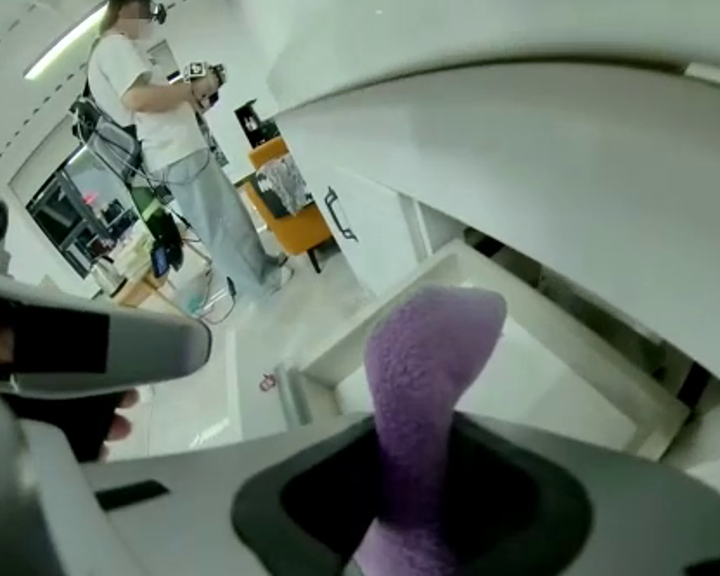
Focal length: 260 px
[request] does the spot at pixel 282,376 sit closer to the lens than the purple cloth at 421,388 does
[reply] No
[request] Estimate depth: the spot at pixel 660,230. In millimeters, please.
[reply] It's roughly 46 millimeters from the lens.
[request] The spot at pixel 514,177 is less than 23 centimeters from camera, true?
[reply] Yes
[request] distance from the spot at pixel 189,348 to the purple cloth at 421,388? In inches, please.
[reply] Around 3.7 inches, point to point.
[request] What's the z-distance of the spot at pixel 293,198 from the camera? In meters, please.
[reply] Roughly 1.084 meters from the viewpoint.
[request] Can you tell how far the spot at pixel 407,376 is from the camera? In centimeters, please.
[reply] 8.9 centimeters, roughly.
